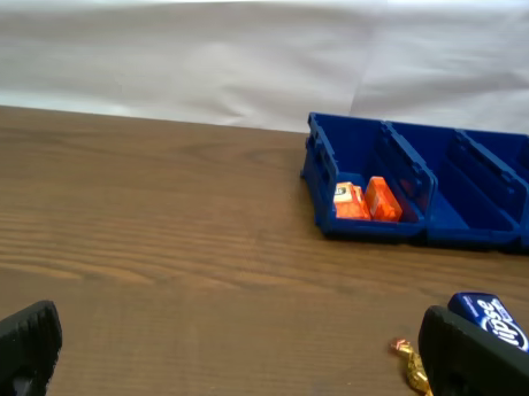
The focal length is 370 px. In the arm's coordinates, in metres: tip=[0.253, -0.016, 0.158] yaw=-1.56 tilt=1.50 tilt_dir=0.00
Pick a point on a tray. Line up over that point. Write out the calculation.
Tray: pixel (470, 217)
Where the gripper would land: below the image
Gap right in the image ~ 0.277 m
Gap up in the image ~ 0.309 m
Image right, in the arm's axes = (cos(yaw), sin(yaw)) = (cos(-1.56), sin(-1.56)) = (0.011, -1.000)
Image up, in the arm's axes = (-sin(yaw), cos(yaw)) = (1.000, 0.011)
Move = gap right * image right + gap up * image up = 0.277 * (0.011, -1.000) + 0.309 * (1.000, 0.011) = (0.312, -0.274) m
Goal = tip + move = (0.253, -0.016) + (0.312, -0.274) = (0.565, -0.290) m
Length of the move = sqrt(0.312**2 + (-0.274)**2) = 0.415 m
Lined up already (within 0.02 m)? 0.415 >= 0.02, so no
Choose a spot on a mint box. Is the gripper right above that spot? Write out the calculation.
Mint box: pixel (495, 323)
Where the gripper would land: below the image
Gap right in the image ~ 0.214 m
Gap up in the image ~ 0.144 m
Image right, in the arm's axes = (cos(yaw), sin(yaw)) = (cos(-1.56), sin(-1.56)) = (0.011, -1.000)
Image up, in the arm's axes = (-sin(yaw), cos(yaw)) = (1.000, 0.011)
Move = gap right * image right + gap up * image up = 0.214 * (0.011, -1.000) + 0.144 * (1.000, 0.011) = (0.146, -0.212) m
Goal = tip + move = (0.253, -0.016) + (0.146, -0.212) = (0.399, -0.228) m
Length of the move = sqrt(0.146**2 + (-0.212)**2) = 0.257 m
Lined up (within 0.02 m)? 0.257 >= 0.02, so no
